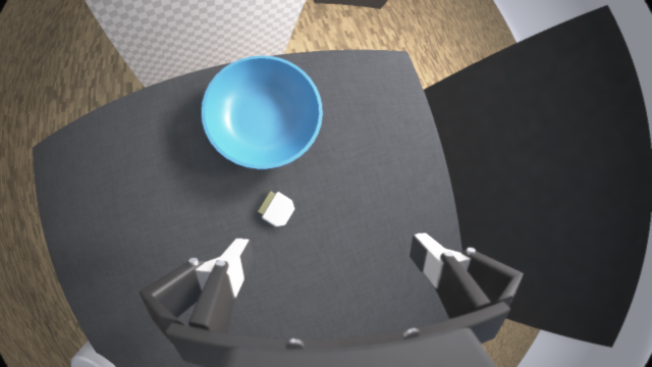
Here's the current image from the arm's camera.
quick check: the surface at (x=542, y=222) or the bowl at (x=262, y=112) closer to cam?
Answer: the bowl at (x=262, y=112)
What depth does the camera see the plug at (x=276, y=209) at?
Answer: 20.2 centimeters
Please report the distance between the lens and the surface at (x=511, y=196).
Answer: 42.0 centimeters
